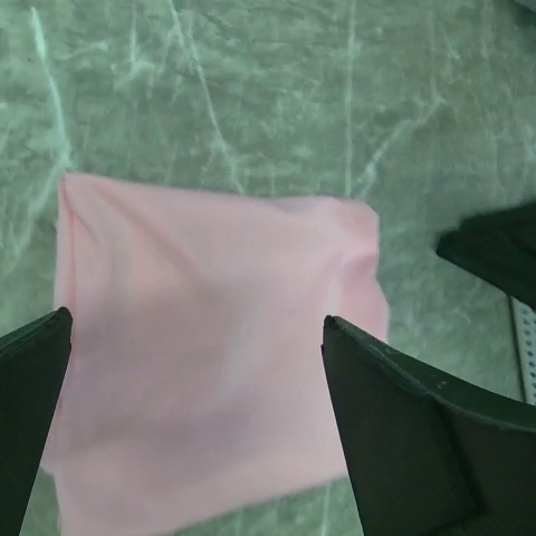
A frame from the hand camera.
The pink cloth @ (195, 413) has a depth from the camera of 26.9 cm.
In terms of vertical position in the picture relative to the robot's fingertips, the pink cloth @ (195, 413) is further down.
